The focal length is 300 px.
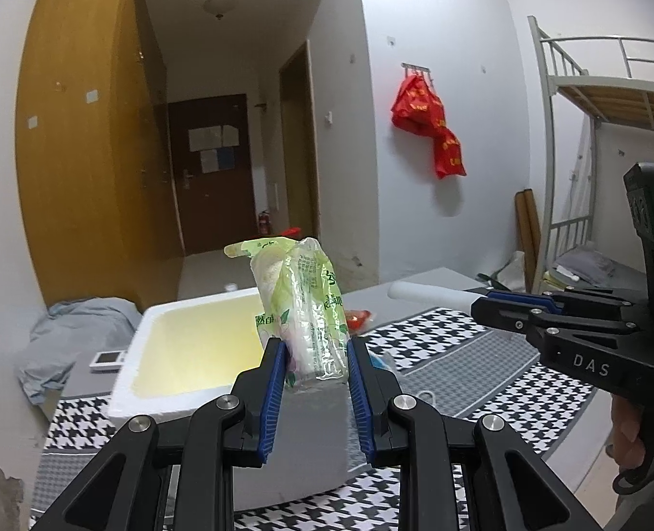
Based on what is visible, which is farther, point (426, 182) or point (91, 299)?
point (426, 182)

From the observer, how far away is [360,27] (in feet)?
3.973

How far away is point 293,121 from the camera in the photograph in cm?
263.2

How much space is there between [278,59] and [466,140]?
2072 mm

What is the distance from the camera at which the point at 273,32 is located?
2.456 metres

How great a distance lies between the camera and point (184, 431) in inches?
2.58

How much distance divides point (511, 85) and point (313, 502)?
2663 millimetres

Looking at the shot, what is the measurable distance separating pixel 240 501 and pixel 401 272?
5.238 feet

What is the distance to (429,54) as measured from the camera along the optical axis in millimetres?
1354

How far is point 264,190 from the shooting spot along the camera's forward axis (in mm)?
3862

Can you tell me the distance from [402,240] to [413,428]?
163.3 cm

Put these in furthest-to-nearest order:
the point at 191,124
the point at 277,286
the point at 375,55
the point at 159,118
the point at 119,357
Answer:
the point at 191,124 → the point at 159,118 → the point at 375,55 → the point at 119,357 → the point at 277,286

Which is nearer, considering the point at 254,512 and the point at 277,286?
the point at 277,286

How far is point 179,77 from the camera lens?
9.550ft

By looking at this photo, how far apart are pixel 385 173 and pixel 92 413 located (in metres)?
1.518

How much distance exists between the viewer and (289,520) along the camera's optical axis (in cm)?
20.4

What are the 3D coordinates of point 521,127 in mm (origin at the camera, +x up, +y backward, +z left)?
(1124, -1838, -1597)

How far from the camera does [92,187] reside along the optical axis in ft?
3.309

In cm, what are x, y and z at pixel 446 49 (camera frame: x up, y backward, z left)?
(136.0, -138.7, -77.2)

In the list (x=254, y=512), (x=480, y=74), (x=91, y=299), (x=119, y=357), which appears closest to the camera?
(x=254, y=512)

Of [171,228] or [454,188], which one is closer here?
[454,188]

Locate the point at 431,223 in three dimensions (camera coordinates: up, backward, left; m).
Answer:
(0.253, -1.686, -0.627)

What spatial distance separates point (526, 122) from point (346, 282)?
2050 millimetres
